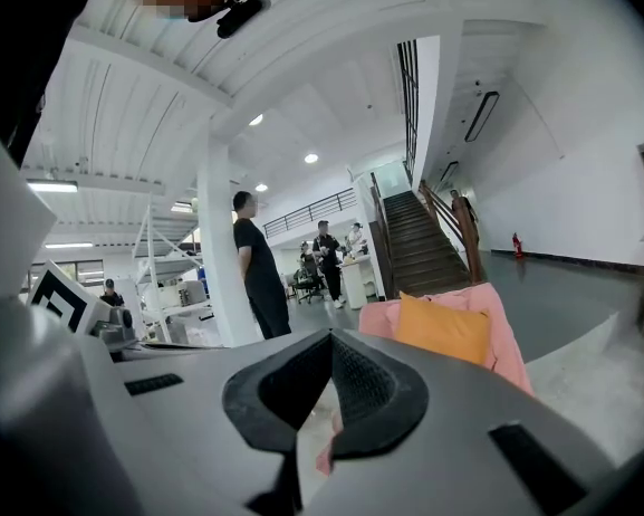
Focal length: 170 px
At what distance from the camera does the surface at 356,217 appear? That's 638 cm.
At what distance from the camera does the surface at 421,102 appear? That's 163 cm.
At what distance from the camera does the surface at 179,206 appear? That's 494 cm.
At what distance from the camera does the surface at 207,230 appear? That's 129 cm.
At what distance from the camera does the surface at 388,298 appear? That's 251 cm.
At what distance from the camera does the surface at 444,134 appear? That's 221 cm.
